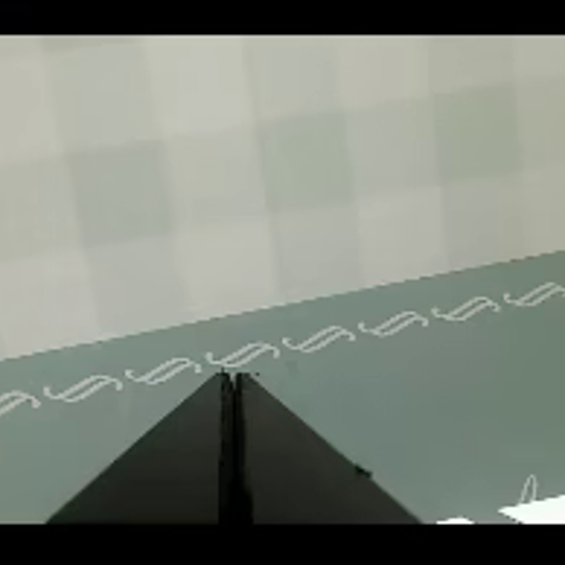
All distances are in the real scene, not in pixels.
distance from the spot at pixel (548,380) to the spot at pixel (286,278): 14.0 cm
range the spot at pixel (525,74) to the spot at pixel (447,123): 4.2 cm
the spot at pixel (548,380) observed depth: 34.4 cm
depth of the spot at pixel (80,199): 28.3 cm
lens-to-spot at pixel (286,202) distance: 30.3 cm
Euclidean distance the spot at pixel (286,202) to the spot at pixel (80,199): 8.7 cm
